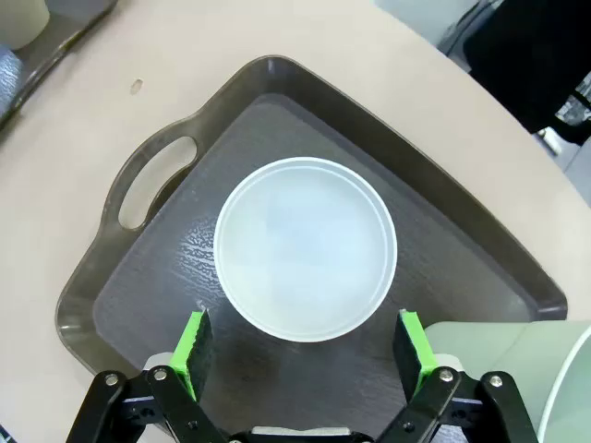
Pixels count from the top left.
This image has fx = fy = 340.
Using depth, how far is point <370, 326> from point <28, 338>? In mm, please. 296
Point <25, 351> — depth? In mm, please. 209
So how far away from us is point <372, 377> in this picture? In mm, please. 243
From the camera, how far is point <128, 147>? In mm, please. 250
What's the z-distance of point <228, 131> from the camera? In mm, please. 260
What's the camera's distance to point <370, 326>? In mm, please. 249
